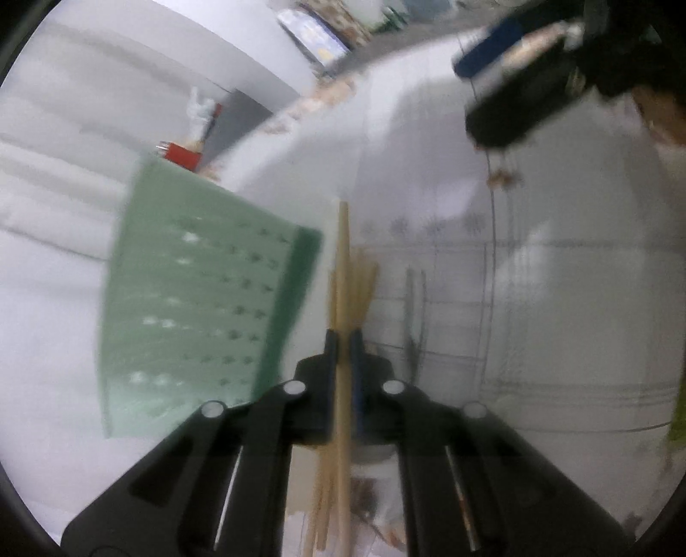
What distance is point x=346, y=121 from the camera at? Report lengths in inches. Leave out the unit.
9.5
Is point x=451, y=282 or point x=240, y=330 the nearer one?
point x=451, y=282
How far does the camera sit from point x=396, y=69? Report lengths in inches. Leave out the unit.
8.3
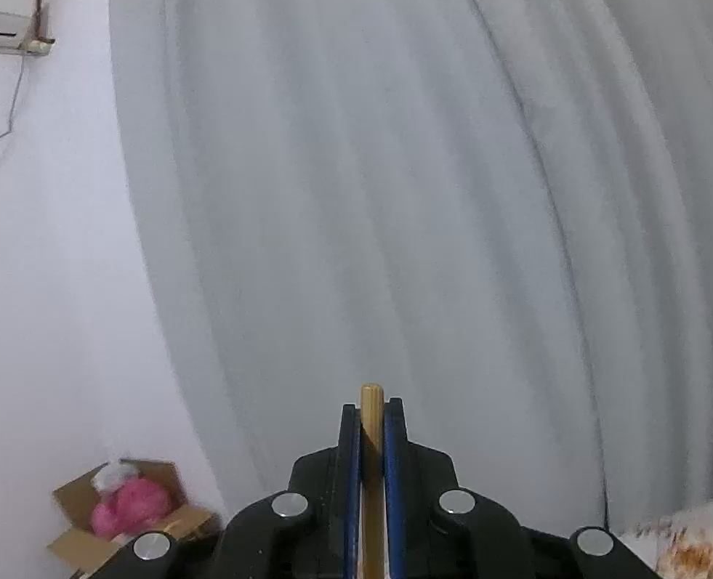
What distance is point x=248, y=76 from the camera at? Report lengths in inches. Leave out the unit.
42.8
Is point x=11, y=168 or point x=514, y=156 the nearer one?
point x=514, y=156
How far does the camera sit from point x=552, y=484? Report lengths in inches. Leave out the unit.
33.7
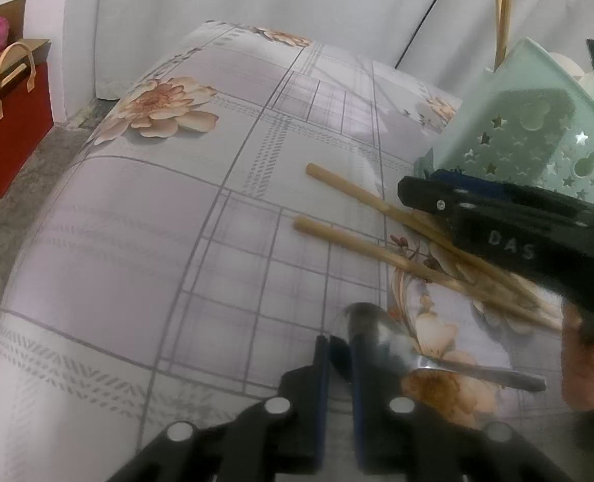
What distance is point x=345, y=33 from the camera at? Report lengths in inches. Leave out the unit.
29.4
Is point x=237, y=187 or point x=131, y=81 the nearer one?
point x=237, y=187
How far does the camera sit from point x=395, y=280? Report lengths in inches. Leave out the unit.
6.5
